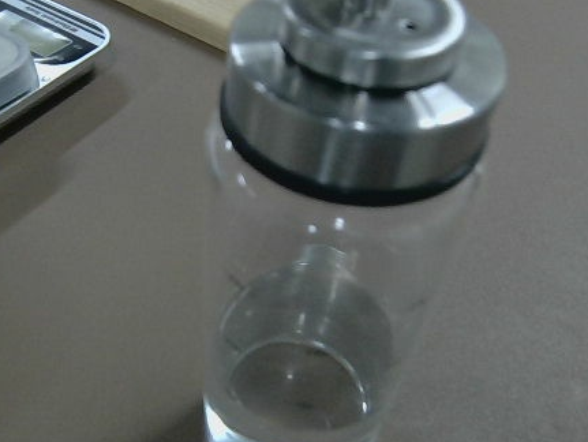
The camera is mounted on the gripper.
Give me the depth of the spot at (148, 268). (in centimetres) Depth: 28 cm.
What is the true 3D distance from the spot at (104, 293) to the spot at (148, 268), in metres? Close to 0.02 m.
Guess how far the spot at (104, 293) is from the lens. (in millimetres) Maybe 268 mm.
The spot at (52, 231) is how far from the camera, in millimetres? About 288 mm.
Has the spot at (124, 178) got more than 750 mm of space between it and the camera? Nope
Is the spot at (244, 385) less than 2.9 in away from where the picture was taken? Nope
